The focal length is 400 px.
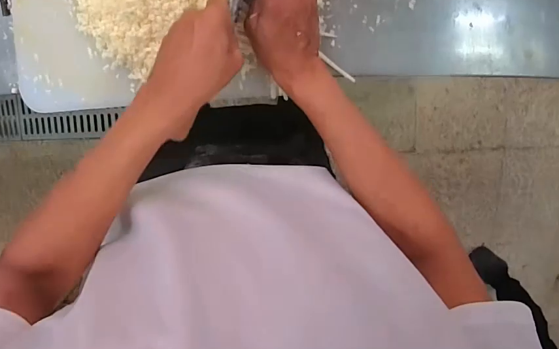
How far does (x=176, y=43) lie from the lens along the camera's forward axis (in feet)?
1.094

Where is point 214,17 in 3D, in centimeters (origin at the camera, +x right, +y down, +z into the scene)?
(-5.4, -13.8, 33.2)

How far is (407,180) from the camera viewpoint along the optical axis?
39.2cm

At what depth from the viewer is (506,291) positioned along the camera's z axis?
4.884ft

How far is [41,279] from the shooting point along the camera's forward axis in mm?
312

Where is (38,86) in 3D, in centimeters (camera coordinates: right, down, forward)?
(-32.0, -11.6, 45.8)

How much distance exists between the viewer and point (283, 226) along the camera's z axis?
332 mm

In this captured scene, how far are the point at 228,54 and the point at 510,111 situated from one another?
1.448 m

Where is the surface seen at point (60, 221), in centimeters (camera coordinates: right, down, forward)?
(-19.0, 4.5, 31.5)

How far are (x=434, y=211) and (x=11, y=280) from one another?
1.275 feet

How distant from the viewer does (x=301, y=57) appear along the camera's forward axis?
409 millimetres

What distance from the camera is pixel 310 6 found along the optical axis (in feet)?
1.294

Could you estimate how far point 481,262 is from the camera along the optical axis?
5.340 ft

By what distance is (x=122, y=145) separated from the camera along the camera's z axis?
0.327m
